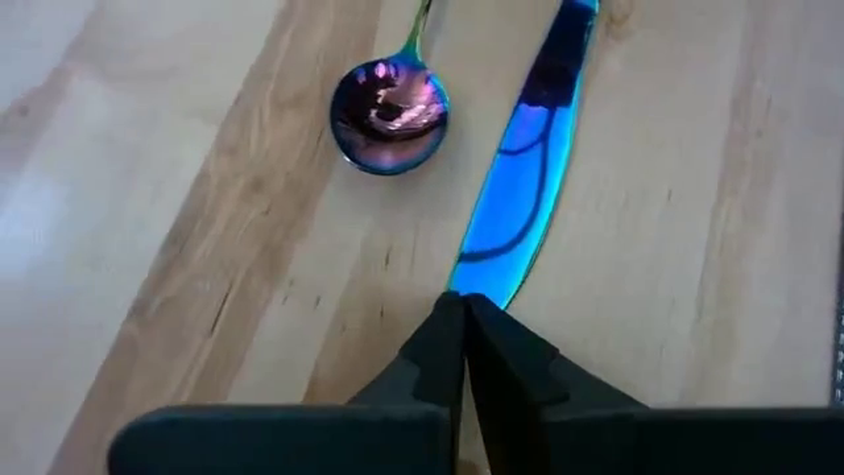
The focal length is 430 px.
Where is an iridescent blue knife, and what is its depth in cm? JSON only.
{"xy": [529, 185], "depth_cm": 11.5}
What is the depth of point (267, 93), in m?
0.110
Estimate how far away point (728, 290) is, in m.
0.116
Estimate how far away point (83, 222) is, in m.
0.099
